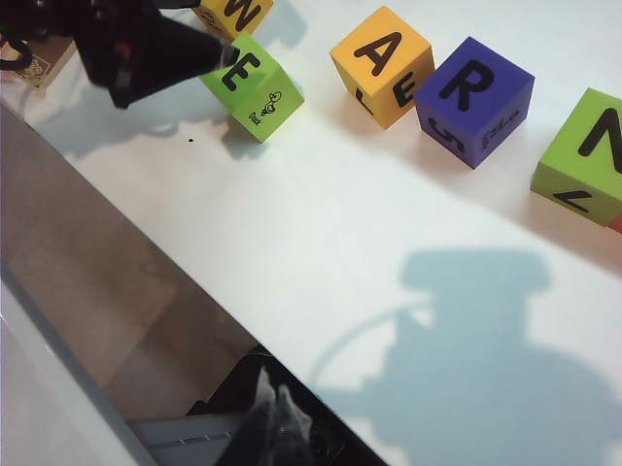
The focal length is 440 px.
- Side offset from my fingertips to the green block at pixel column 577, row 175?
A. right by 146 millimetres B. left by 146 millimetres
- A
- how much distance between gripper fingers and the purple cube at pixel column 473, row 101
A. 402 millimetres B. 232 millimetres
- B
- Along the gripper's forward direction, how far do the fingertips have left to the green cube at pixel column 256, row 89?
A. 432 millimetres B. 270 millimetres C. 692 millimetres
- B
- How far do I need to slide sideways to line up with the yellow-orange cube at pixel column 383, row 60?
A. right by 48 millimetres B. left by 48 millimetres
- A
- Aligning with the green cube at pixel column 256, row 89. Lateral correction? Vertical correction?
A. right by 41 millimetres, up by 0 millimetres B. left by 41 millimetres, up by 0 millimetres
- B
- Robot, how far forward along the tool axis is the green block at pixel column 577, row 175 from your fingertips?
A. 161 millimetres B. 323 millimetres
- A
- Determine if the end effector, advanced 160 millimetres along its pointing direction, would still be short of the yellow-orange cube at pixel column 383, row 60.
A. No B. Yes
- B
